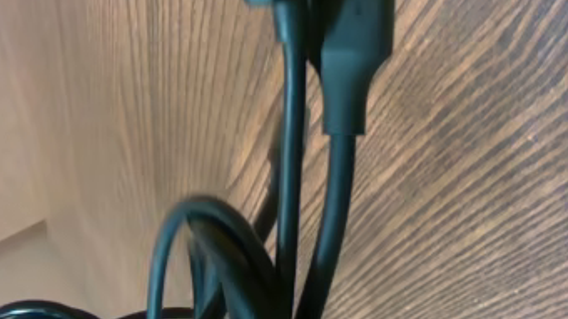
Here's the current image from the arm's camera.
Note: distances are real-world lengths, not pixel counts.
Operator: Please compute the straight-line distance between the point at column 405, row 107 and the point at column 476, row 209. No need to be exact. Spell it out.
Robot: four centimetres
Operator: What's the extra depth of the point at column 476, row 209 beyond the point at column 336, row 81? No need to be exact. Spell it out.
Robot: ten centimetres
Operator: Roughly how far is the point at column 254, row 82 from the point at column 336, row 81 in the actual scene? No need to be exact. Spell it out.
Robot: seventeen centimetres
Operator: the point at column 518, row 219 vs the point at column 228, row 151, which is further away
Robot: the point at column 228, row 151
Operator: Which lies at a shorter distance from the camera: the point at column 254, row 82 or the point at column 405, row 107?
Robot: the point at column 405, row 107
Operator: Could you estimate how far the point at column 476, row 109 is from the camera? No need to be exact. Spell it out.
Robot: seventeen centimetres
